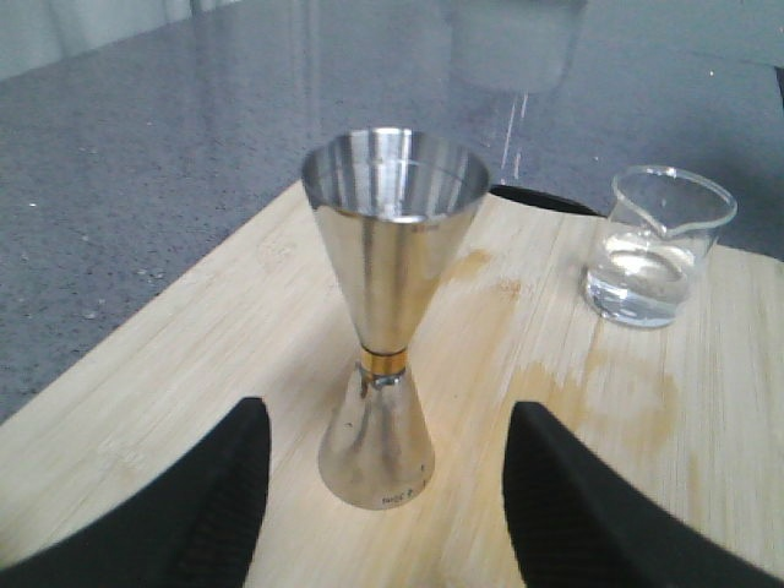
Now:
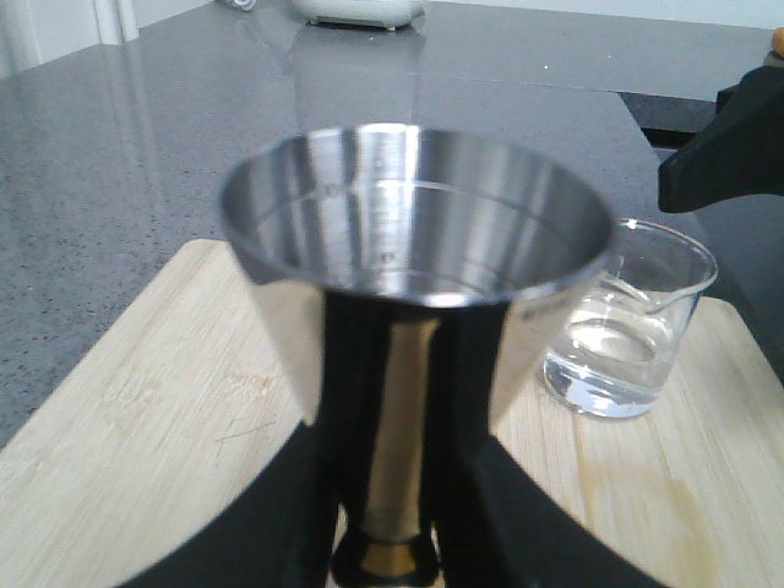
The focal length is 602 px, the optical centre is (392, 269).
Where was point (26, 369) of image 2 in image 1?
[209, 226]
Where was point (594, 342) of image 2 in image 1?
[635, 268]
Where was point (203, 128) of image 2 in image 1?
[360, 66]
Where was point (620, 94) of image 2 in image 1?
[776, 69]
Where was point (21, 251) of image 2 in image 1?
[212, 148]
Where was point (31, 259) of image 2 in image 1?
[219, 154]
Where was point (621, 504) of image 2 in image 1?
[613, 379]
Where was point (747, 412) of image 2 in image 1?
[757, 344]
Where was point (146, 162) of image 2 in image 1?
[310, 91]
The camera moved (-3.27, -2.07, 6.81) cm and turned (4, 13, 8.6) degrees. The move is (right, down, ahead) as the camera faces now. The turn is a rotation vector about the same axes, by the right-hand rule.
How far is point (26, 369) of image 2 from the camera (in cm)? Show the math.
Match in image 1: (209, 226)
Lens distortion: small
With the camera's turn undone = (209, 226) rotated by (-4, -13, -8.6) degrees = (45, 308)
Disparity in y = 308 - 369 = -61 px
Pixels from centre = 308 - 269 = 39 px
Depth = (focal length * move down - pixels from centre * move ahead) / disparity = (602 * (-2.07) - 39 * 6.81) / (-61) = (-1246.14 - 265.59) / (-61) = -1511.73 / (-61) = 24.8 cm
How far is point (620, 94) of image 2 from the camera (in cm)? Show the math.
Match in image 1: (776, 69)
Lens distortion: small
With the camera's turn undone = (776, 69) rotated by (-4, -13, -8.6) degrees = (574, 93)
Disparity in x = 574 - 620 = -46 px
Pixels from centre = 574 - 392 = 182 px
Depth = (focal length * move right - pixels from centre * move ahead) / disparity = (602 * (-3.27) - 182 * 6.81) / (-46) = (-1968.54 - 1239.42) / (-46) = -3207.96 / (-46) = 69.7 cm
